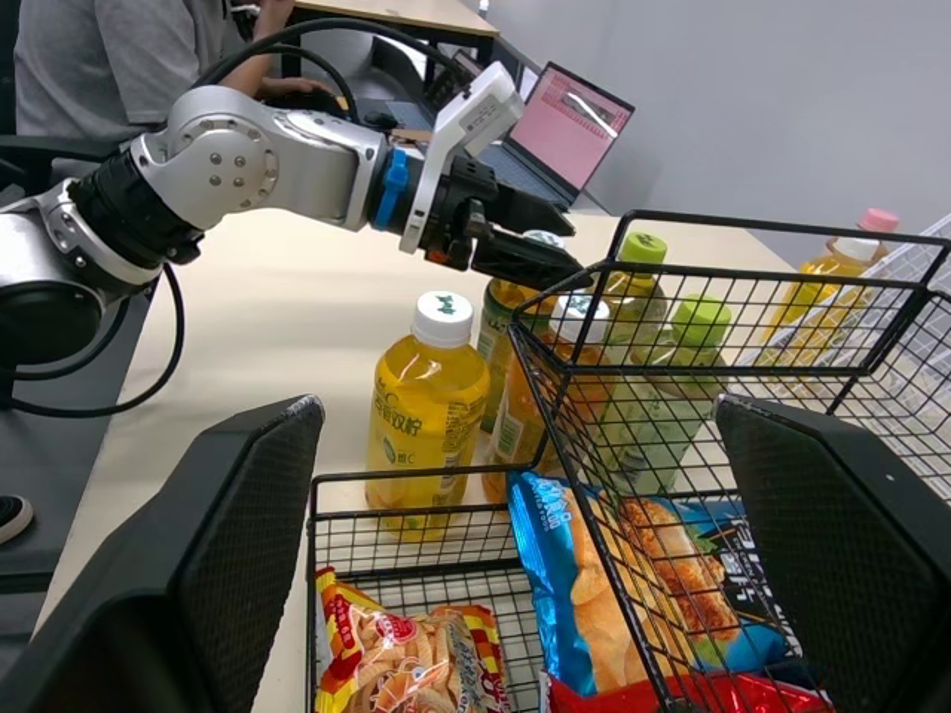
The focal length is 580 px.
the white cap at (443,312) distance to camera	298 millimetres
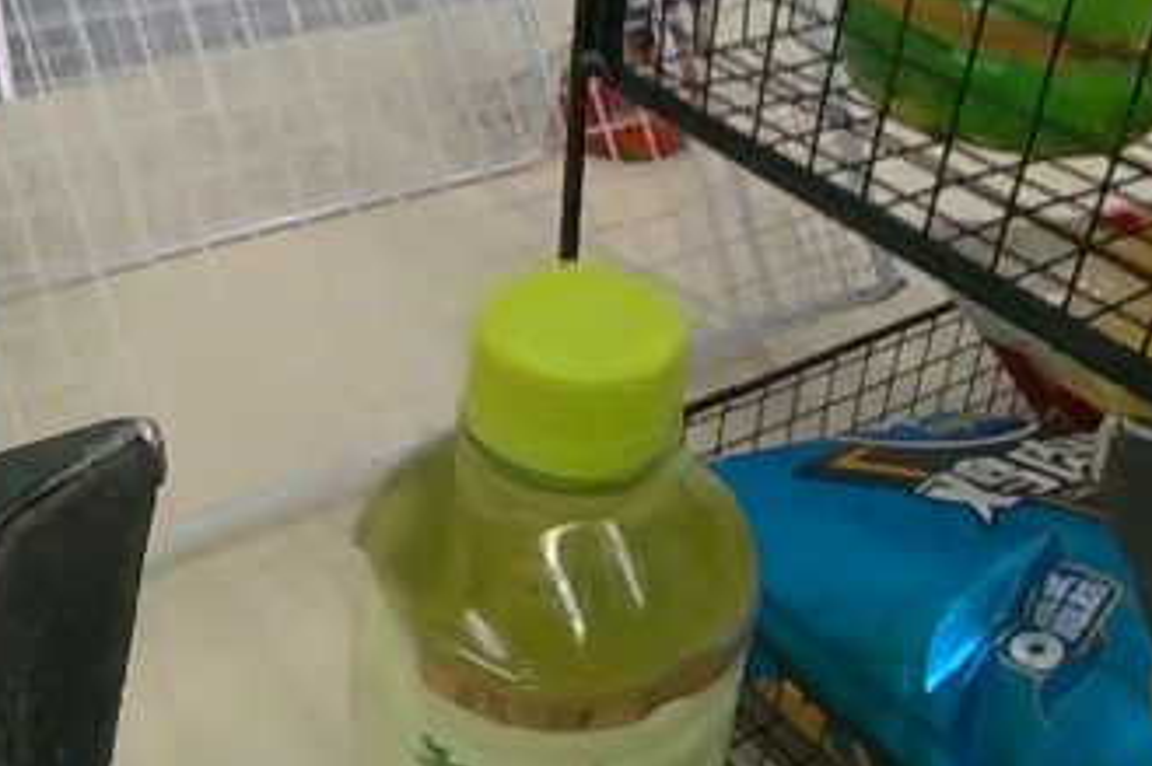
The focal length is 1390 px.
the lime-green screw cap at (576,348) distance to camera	184 millimetres
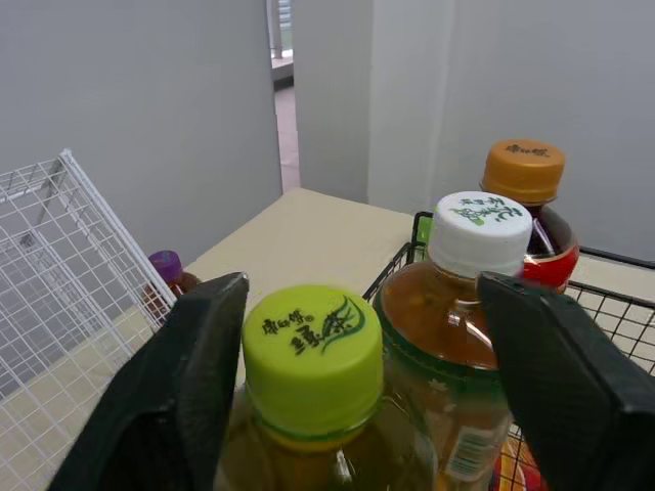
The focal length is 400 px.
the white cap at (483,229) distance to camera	112 millimetres
